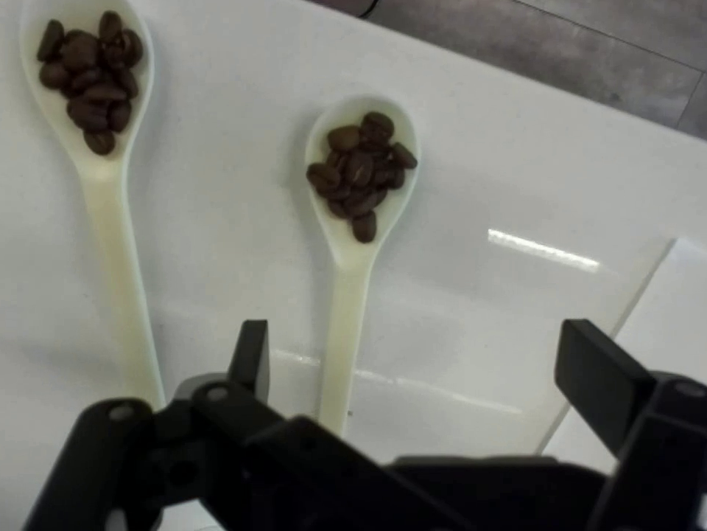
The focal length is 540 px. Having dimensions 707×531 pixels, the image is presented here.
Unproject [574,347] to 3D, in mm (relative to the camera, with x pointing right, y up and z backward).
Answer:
(62, -23, -157)

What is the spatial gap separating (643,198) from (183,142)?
15.8cm

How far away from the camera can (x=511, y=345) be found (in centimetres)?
21.1

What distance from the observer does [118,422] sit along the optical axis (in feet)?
0.33

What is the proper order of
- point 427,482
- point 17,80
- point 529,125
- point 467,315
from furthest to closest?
point 467,315
point 529,125
point 17,80
point 427,482

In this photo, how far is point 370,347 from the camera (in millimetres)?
203

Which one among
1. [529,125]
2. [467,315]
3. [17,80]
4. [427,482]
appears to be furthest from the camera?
[467,315]

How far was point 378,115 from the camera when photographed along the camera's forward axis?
0.17 metres

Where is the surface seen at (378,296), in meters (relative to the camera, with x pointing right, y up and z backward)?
(0.009, -0.011, -0.196)

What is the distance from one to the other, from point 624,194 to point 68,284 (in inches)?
7.64

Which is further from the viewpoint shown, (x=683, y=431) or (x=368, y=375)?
(x=368, y=375)

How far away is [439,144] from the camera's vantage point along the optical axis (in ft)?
0.59

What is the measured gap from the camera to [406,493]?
77mm

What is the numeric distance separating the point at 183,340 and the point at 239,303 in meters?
0.03

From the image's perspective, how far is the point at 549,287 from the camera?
0.20 m

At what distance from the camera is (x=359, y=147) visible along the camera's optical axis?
6.68 inches

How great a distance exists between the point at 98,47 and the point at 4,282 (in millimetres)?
86

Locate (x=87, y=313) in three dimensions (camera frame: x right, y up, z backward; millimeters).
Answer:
(-93, -17, -183)

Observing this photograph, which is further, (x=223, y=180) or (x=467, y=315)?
(x=467, y=315)

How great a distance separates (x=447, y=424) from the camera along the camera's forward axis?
21.9 centimetres

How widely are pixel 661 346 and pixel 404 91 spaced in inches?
5.62

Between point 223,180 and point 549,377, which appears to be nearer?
point 223,180

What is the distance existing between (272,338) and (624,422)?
4.48 inches
